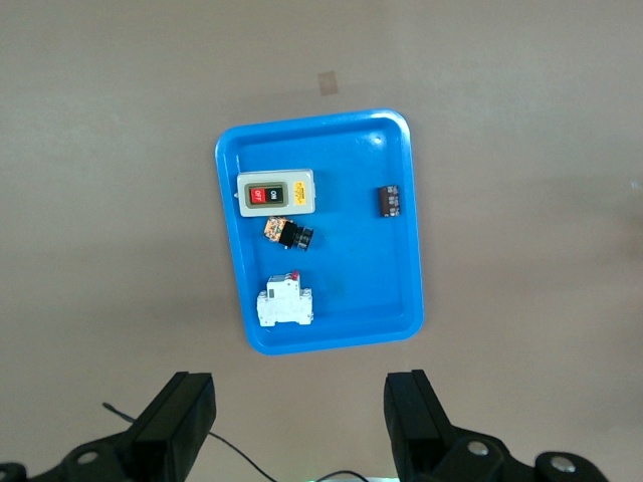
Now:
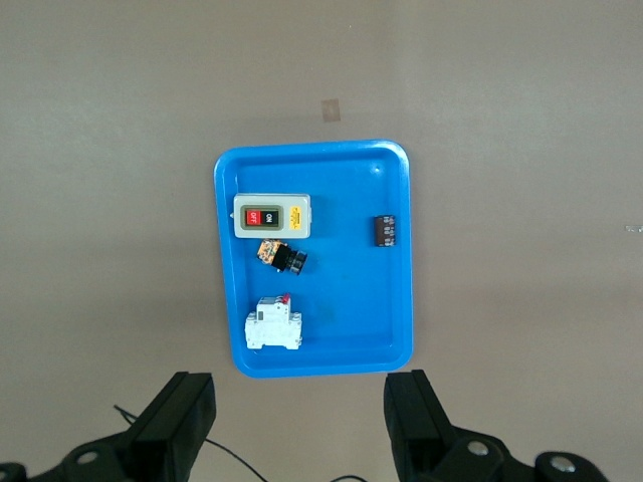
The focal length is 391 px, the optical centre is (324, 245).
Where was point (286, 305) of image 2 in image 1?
[296, 281]
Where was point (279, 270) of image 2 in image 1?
[287, 247]
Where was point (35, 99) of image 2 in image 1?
[29, 91]
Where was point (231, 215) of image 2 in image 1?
[235, 195]
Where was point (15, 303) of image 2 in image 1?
[28, 298]
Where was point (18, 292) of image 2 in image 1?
[30, 287]
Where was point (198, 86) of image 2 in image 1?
[192, 67]
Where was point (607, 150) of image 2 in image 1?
[608, 105]
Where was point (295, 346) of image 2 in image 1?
[308, 321]
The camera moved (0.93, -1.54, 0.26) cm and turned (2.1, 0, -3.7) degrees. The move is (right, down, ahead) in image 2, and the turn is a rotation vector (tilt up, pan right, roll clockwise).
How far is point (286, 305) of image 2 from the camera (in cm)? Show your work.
Same point in image 1: (296, 281)
Lens distortion: small
Corrected for the turn = (296, 281) rotated by (-2.1, 0, 3.7) degrees = (293, 294)
Parallax in y = 294 − 305 = -11 px
Pixels from centre = 294 − 245 = 49 px
Depth = (focal length × move down − pixels from centre × move ahead) / parallax = (391 × (-1.54) − 49 × 0.26) / (-11) = (-602.14 − 12.74) / (-11) = -614.88 / (-11) = 55.9 cm
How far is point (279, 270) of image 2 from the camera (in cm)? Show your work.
Same point in image 1: (287, 247)
Lens distortion: small
Corrected for the turn = (287, 247) rotated by (-2.1, 0, 3.7) degrees = (286, 259)
Parallax in y = 259 − 270 = -11 px
Pixels from centre = 259 − 245 = 14 px
Depth = (focal length × move down − pixels from centre × move ahead) / parallax = (391 × (-1.54) − 14 × 0.26) / (-11) = (-602.14 − 3.64) / (-11) = -605.78 / (-11) = 55.1 cm
